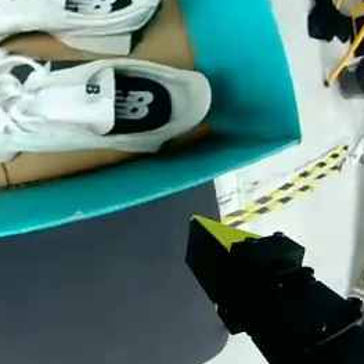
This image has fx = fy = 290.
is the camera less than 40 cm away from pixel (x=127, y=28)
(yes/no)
Yes.
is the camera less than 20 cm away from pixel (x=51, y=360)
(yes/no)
No.
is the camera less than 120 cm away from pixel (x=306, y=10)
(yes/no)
No.
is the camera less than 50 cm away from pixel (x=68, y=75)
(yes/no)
Yes.
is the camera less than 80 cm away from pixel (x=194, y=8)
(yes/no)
Yes.
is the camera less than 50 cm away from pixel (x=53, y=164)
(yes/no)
Yes.
